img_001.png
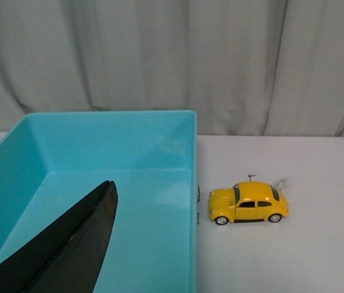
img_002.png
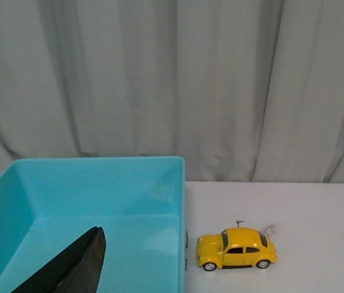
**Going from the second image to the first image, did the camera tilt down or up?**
Down.

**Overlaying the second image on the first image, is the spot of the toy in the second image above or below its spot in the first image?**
Below.

